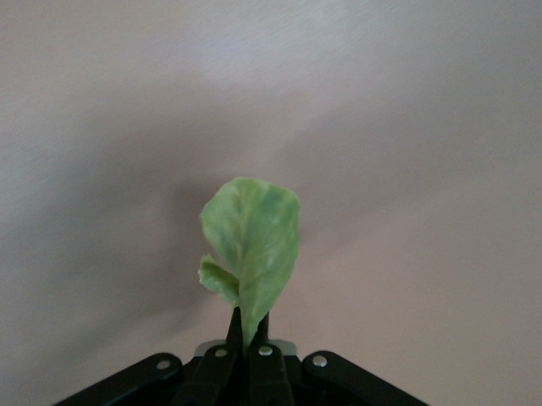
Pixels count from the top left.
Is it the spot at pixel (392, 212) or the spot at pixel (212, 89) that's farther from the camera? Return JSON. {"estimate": "spot at pixel (392, 212)"}
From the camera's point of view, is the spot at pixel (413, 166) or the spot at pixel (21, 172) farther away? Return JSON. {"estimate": "spot at pixel (413, 166)"}
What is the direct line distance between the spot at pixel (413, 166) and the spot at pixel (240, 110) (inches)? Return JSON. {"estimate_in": 4.8}
